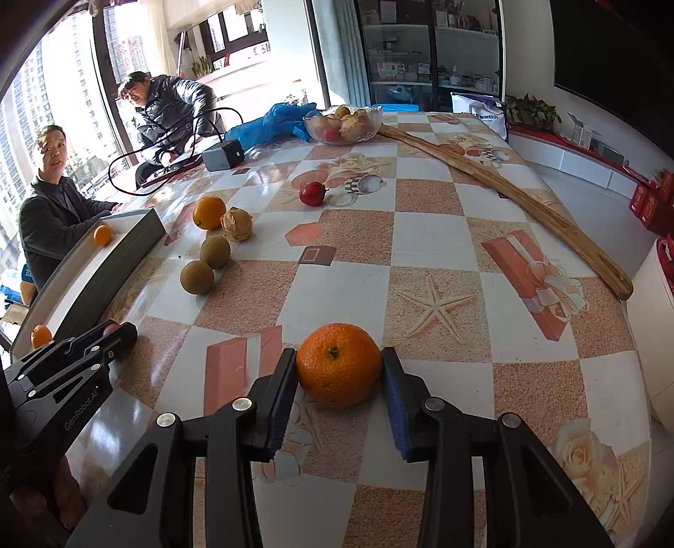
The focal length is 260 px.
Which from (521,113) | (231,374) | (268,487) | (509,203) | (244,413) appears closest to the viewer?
(244,413)

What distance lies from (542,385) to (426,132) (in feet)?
1.34

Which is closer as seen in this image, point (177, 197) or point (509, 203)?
point (509, 203)

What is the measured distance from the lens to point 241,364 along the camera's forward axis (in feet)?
0.45

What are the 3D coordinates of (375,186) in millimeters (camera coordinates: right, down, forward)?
(36, -101, 246)

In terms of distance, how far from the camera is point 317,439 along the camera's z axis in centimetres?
10.6

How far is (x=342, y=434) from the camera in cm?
10.6

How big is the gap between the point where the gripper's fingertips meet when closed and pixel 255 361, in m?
0.05

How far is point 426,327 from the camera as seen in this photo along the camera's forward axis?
0.453 feet

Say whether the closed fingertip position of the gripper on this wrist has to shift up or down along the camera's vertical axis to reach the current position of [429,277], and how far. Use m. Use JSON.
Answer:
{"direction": "up", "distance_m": 0.043}

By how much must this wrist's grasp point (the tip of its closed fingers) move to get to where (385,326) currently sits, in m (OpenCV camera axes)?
(0.025, -0.015, 0.013)

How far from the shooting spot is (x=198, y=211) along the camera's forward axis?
0.22 metres

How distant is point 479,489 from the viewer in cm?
7.8

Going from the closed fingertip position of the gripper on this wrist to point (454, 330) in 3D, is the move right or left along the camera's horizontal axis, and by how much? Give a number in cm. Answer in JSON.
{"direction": "right", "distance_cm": 6.3}

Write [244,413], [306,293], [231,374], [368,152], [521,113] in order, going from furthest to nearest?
[521,113]
[368,152]
[306,293]
[231,374]
[244,413]

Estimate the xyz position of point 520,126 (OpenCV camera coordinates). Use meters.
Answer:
(1.302, -1.163, 1.259)

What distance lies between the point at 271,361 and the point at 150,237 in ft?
0.74

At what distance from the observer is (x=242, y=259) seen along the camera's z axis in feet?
0.65

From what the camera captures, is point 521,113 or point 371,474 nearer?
point 371,474

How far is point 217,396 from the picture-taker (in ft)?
0.41

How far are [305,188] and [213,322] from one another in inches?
5.60

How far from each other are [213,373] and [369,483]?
10.4 centimetres

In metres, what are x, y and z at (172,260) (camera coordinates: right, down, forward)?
(-0.164, -0.027, 0.217)

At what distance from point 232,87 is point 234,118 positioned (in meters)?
0.26

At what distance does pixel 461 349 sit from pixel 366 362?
0.195 feet

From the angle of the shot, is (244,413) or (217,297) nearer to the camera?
(244,413)

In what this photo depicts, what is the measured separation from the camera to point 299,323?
151mm
